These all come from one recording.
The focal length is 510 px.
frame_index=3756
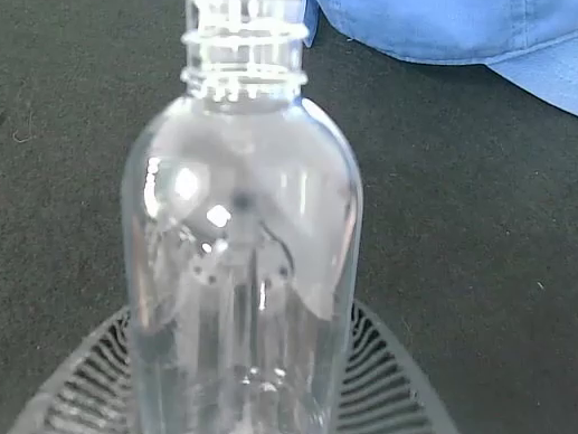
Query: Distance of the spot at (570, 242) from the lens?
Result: roughly 234 mm
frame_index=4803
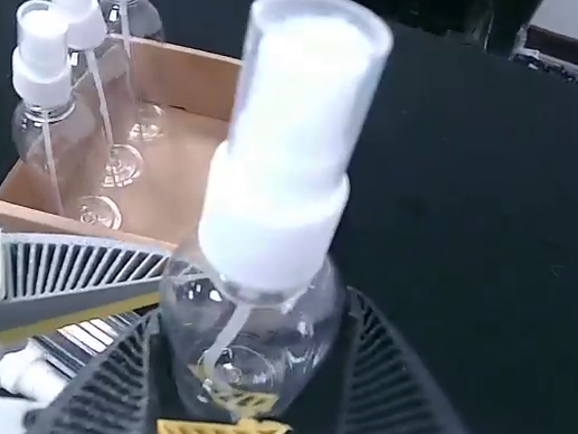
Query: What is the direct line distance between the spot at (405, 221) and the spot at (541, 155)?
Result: roughly 122 mm
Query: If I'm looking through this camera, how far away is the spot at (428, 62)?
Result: roughly 399 mm
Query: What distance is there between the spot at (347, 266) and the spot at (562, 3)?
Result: roughly 1451 mm
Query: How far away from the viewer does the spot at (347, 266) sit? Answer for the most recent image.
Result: roughly 296 mm
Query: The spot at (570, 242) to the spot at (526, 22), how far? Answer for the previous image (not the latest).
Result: roughly 101 mm
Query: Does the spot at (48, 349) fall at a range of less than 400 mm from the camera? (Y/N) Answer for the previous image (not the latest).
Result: Y
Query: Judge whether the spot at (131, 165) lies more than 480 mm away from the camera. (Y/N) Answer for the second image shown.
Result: N
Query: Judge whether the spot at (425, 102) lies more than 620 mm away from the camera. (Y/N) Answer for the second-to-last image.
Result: N
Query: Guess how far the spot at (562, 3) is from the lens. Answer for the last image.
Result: roughly 1416 mm
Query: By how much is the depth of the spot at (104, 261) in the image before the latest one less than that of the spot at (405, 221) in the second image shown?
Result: 69 mm
